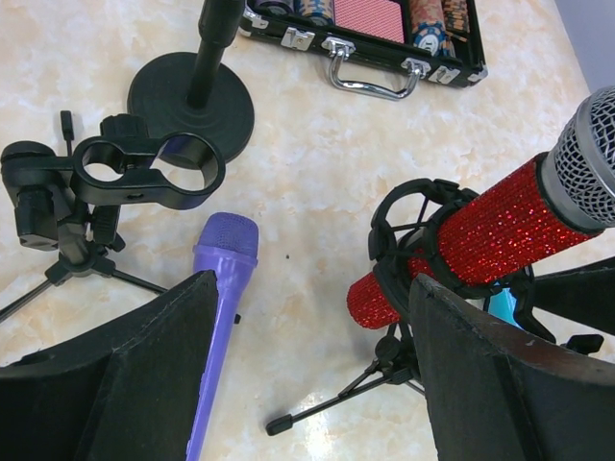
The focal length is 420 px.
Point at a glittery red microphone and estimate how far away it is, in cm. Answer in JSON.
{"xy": [583, 189], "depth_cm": 13.7}
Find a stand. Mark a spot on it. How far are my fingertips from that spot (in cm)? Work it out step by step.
Where the fingertips would meet: pixel (309, 284), depth ≈ 14.9 cm
Stand: pixel (187, 95), depth ≈ 35.0 cm
Forward = object depth - fingertip depth = 35.0 - 14.9 = 20.1 cm
Right of the fingertips ≈ -10.3 cm
Down from the fingertips ≈ -13.3 cm
Straight-line distance = sqrt(forward^2 + right^2 + down^2) = sqrt(20.1^2 + (-10.3)^2 + (-13.3)^2) = 26.2 cm
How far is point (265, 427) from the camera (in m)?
0.33
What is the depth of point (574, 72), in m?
0.63
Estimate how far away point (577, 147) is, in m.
0.14
